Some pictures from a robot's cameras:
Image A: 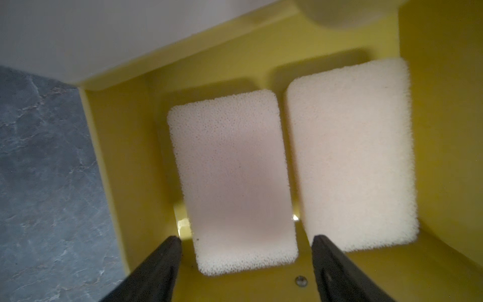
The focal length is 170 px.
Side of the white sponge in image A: right.
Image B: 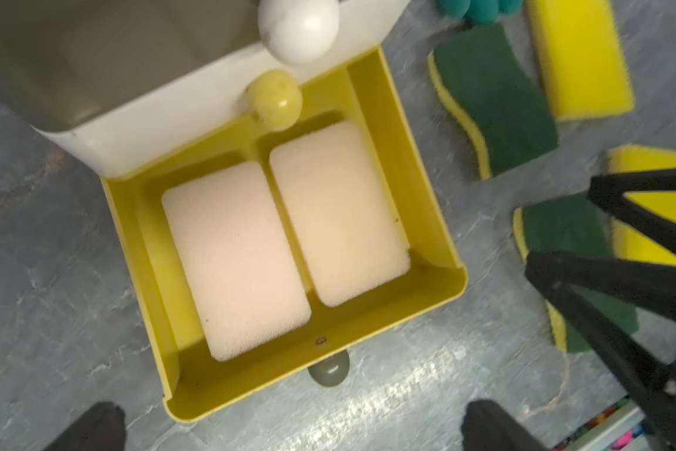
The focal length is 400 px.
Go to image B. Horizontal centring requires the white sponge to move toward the right.
